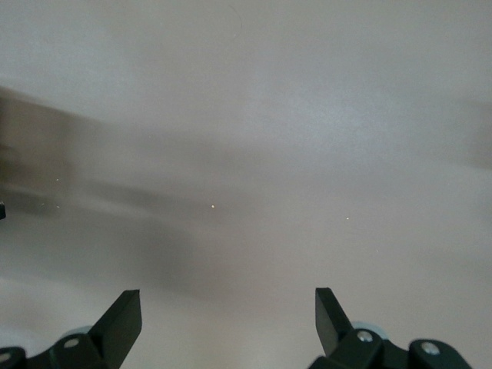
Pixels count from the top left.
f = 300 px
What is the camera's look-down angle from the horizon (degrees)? 78
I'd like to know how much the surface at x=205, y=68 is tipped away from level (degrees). 0
